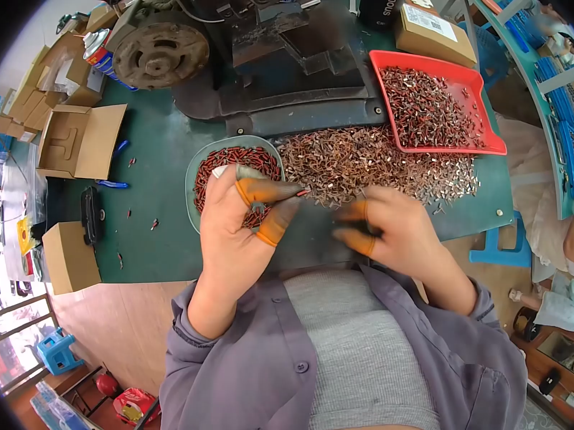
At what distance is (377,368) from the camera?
139 millimetres

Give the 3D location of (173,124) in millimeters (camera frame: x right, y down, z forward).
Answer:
(-183, -147, 298)

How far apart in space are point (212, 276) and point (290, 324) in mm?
99

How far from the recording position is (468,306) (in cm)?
20.3

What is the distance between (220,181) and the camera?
0.179 meters

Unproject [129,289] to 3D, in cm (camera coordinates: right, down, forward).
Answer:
(-101.3, 45.5, 108.4)

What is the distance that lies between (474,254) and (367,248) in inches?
48.93

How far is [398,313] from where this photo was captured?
0.185 m

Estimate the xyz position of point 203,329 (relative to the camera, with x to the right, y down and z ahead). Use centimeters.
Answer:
(-10.0, 13.3, 22.1)

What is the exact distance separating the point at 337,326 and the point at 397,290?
82 mm

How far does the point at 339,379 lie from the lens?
0.141 metres

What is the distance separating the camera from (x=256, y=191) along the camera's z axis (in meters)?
0.167

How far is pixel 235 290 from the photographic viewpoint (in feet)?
0.630

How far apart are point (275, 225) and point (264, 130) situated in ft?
0.504

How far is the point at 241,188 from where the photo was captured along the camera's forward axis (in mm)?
164

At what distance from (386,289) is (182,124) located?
0.366 m

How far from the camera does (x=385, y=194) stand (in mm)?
205
